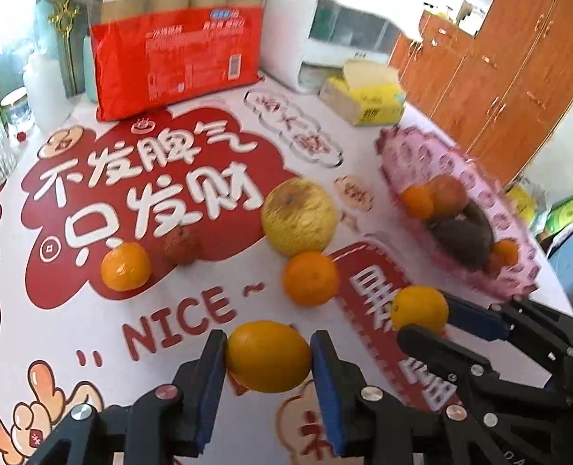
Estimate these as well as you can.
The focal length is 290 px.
(1) Is the surface at (199, 288) more in the foreground than the surface at (350, 190)?
Solution: yes
(2) Is the surface at (409, 316) more in the foreground than the surface at (454, 272)?
Solution: yes
(3) Is the surface at (442, 300) more in the foreground than the surface at (416, 231)?
Solution: yes
(4) From where this photo was taken, how far away is the surface at (30, 239)?
Solution: 20.7 centimeters
(5) How much distance lies between the surface at (199, 288) and the surface at (442, 300), point to point?
Solution: 18.2 centimeters
